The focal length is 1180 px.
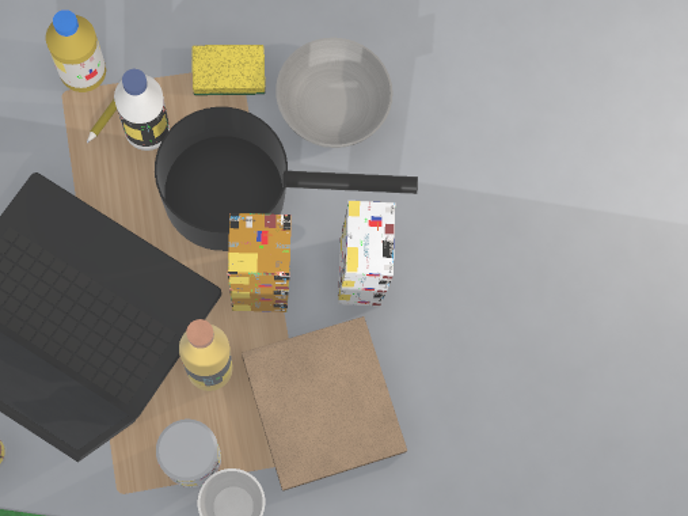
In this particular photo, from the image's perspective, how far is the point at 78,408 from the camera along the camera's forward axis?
1.439 m

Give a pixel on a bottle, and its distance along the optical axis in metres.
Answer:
(75, 52), 1.527 metres

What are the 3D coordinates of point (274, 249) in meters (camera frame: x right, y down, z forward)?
(-0.081, -0.010, 1.388)

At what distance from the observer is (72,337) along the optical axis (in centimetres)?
153.1

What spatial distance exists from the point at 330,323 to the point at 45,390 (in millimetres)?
377

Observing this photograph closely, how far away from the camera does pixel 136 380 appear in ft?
4.990

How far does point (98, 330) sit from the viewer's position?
1535 mm

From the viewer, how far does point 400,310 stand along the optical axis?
158.1 centimetres

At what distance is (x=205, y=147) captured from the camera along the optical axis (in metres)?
1.620

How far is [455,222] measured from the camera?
1.619 metres

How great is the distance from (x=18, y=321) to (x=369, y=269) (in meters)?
0.471

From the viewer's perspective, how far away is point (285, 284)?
4.669 ft

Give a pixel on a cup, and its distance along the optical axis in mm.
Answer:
(231, 503), 1497 mm

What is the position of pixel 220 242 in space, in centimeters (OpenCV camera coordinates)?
(-16.1, -2.0, 154.3)

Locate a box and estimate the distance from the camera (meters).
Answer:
(367, 253), 1.423 meters

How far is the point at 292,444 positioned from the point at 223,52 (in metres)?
0.545

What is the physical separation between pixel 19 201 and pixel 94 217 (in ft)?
0.331

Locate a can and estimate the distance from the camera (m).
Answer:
[187,452], 1.405 m
